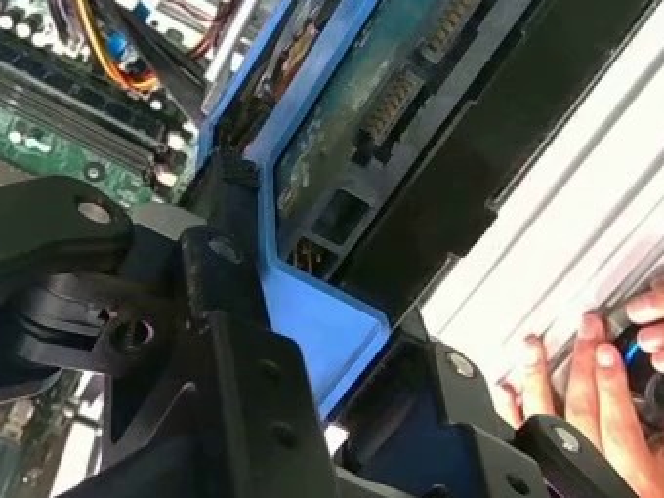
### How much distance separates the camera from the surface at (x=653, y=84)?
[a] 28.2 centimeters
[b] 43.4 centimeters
b

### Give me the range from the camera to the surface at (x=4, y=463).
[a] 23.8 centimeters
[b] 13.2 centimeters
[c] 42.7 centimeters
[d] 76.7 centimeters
c

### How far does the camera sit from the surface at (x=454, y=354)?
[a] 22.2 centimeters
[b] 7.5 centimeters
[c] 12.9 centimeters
c

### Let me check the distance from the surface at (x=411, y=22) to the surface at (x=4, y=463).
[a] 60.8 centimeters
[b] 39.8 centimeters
b

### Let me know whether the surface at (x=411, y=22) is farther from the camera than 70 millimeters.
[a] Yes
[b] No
a

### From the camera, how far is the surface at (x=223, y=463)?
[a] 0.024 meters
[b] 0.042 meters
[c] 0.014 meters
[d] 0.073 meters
d

